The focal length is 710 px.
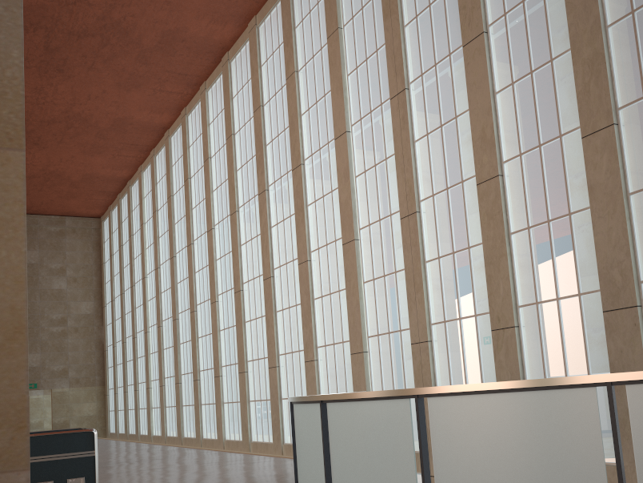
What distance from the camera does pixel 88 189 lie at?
5139cm

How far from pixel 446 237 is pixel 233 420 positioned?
56.0ft

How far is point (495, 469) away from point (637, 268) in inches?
275

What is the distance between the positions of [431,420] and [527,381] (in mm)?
1437

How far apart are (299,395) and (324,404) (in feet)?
50.2

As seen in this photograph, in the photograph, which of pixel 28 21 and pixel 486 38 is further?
pixel 28 21

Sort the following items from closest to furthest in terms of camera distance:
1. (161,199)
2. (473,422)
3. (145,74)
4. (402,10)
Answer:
(473,422) → (402,10) → (145,74) → (161,199)

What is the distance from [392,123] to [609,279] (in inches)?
350

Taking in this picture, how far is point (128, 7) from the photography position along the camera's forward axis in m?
29.0

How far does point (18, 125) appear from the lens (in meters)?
4.86

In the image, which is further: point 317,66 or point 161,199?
point 161,199

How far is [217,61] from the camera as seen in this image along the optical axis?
33.7 m

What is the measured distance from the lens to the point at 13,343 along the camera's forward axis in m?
4.53

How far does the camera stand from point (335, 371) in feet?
75.6

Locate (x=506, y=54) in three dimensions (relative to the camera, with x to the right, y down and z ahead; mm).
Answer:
(4262, -4287, 16489)

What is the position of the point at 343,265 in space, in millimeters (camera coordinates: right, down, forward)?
(714, 784, 22913)

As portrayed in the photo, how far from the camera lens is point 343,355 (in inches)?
890

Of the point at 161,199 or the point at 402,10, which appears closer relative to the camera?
the point at 402,10

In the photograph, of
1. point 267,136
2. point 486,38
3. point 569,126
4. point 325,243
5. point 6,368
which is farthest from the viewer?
point 267,136

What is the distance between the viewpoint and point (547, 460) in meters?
7.12

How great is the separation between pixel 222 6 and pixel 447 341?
1795 centimetres

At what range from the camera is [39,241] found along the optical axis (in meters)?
56.6

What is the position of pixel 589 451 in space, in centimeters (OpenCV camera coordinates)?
(269, 210, 685)
